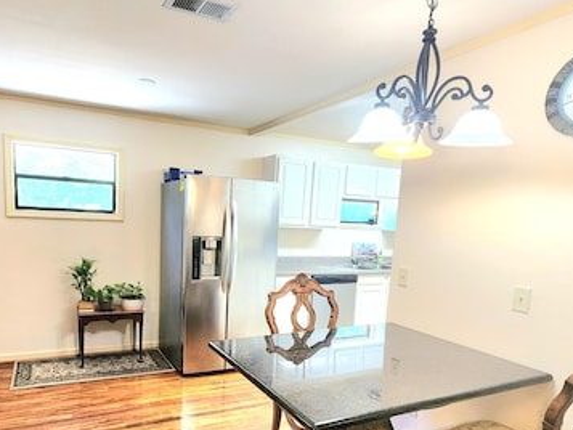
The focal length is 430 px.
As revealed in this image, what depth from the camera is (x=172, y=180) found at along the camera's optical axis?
4.10 metres

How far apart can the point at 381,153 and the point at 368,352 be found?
0.99 m

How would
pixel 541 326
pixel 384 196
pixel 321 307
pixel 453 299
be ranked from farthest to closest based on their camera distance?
pixel 384 196
pixel 321 307
pixel 453 299
pixel 541 326

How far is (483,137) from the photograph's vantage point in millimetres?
1720

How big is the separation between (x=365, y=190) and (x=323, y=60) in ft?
8.77

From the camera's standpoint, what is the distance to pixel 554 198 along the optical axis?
207cm

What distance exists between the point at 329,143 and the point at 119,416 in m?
3.77

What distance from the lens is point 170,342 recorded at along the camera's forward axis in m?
3.91

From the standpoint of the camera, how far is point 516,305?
84.4 inches

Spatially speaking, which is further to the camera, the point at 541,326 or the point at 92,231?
the point at 92,231

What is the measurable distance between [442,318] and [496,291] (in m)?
0.37

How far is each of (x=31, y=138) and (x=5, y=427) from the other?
246 cm

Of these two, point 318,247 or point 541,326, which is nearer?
point 541,326

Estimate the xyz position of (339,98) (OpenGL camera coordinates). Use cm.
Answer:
(38, 84, -345)

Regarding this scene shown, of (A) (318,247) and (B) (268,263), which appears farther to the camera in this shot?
(A) (318,247)

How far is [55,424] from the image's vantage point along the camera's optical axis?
2535mm

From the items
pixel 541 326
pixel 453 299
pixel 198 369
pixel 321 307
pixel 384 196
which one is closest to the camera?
pixel 541 326

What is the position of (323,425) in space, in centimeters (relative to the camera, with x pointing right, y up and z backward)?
(12, -68, -129)

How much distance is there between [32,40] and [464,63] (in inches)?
95.8

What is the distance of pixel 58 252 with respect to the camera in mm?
3827

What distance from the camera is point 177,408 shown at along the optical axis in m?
2.92

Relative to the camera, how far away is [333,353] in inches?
81.3

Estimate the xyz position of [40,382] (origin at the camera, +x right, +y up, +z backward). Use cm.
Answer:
(-202, -138, -316)
